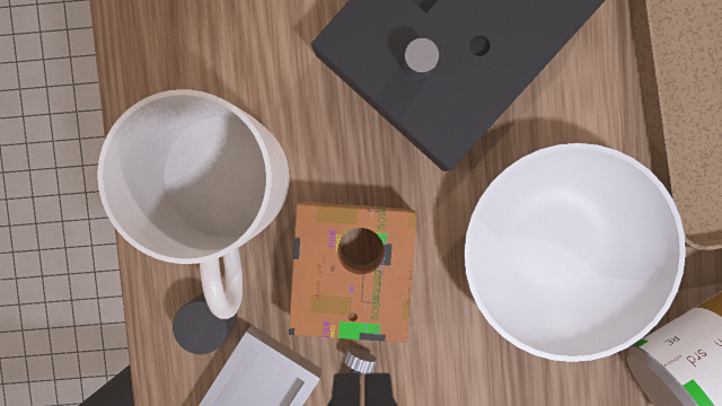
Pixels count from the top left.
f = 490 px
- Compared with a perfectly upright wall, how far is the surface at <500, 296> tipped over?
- 49°
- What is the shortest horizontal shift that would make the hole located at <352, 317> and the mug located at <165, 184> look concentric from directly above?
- 11.4 centimetres
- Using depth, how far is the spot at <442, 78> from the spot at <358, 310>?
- 14.1 centimetres
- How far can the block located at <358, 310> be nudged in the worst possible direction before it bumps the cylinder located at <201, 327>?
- 3.7 centimetres
